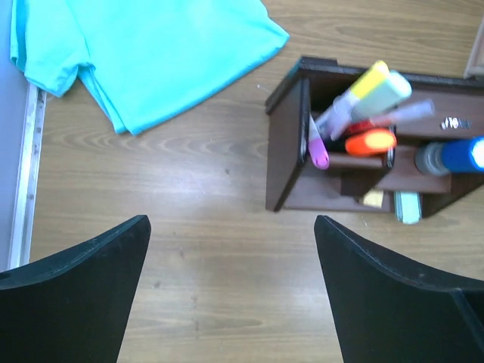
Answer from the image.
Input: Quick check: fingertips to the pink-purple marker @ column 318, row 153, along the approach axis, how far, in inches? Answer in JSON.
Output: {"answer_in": 3.3}
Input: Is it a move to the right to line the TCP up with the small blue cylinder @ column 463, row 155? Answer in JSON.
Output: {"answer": true}
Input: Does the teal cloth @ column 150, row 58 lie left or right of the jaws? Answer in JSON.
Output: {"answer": "left"}
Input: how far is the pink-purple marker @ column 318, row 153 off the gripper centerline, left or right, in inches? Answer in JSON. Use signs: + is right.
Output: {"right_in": 2.5}
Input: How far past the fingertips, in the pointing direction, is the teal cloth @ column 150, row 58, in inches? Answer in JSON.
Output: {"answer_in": 10.3}
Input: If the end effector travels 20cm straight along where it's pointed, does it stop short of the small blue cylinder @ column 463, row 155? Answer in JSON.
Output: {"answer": false}
